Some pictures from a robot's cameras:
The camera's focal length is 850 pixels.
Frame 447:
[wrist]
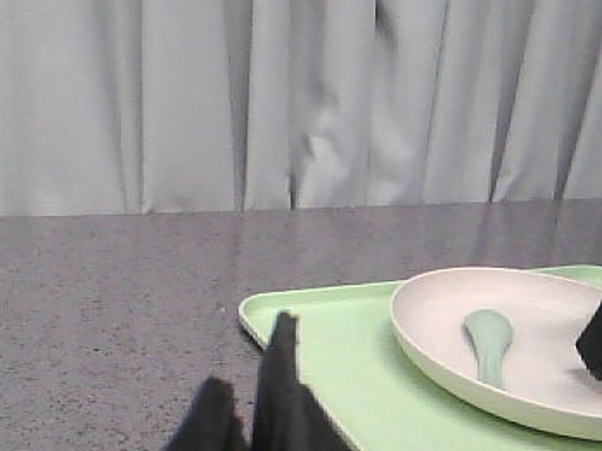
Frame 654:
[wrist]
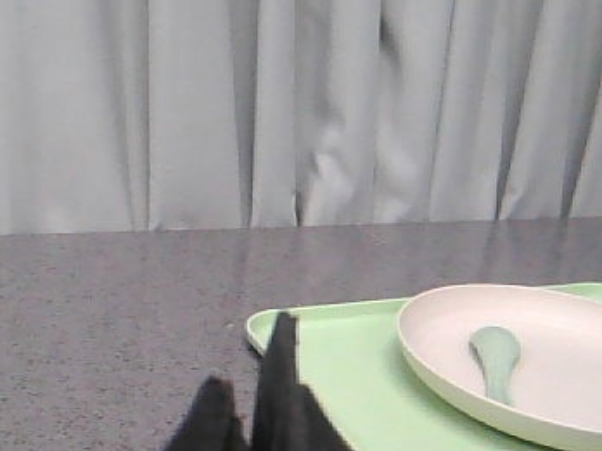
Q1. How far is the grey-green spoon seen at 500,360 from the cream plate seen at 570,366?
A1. 6.3 centimetres

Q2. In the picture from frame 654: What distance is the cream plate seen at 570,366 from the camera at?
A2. 62.4 centimetres

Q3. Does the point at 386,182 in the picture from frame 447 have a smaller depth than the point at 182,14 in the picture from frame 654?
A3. No

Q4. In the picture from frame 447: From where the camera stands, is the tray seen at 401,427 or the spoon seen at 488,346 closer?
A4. The tray

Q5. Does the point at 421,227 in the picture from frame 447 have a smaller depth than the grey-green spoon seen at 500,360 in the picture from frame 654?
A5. No

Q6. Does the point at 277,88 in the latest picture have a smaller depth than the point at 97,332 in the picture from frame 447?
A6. No

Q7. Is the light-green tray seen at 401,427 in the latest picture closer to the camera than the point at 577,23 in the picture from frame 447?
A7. Yes

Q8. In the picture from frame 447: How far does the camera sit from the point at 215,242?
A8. 78.5 centimetres

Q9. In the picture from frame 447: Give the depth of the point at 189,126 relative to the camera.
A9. 83.1 centimetres

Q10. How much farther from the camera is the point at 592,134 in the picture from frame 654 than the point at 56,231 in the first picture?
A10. 26.8 centimetres

